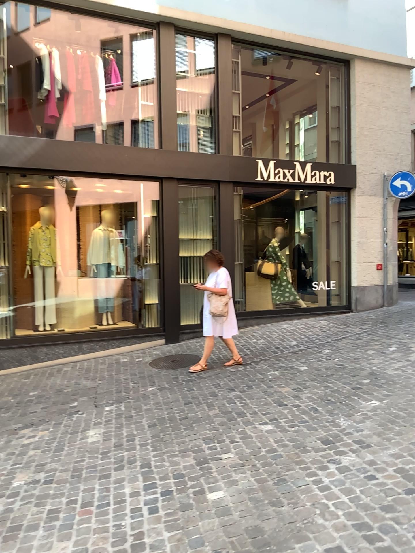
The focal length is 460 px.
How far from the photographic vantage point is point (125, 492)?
298 cm

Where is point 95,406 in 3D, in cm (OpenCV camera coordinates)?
(-121, 140, 491)

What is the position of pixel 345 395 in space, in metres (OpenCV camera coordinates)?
(1.30, 1.14, 4.34)

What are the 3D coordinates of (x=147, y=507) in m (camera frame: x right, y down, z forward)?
(-0.37, 1.40, 2.76)

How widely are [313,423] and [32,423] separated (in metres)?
2.75

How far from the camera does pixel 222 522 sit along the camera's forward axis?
8.25ft

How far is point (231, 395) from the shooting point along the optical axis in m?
4.75

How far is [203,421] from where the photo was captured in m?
4.14

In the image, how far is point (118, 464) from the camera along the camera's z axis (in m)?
3.43

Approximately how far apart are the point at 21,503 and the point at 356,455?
2239 millimetres

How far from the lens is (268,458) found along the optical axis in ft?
10.7

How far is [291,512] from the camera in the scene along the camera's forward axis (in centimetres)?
255

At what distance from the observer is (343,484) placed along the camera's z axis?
2768 millimetres

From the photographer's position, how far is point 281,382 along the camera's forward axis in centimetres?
500
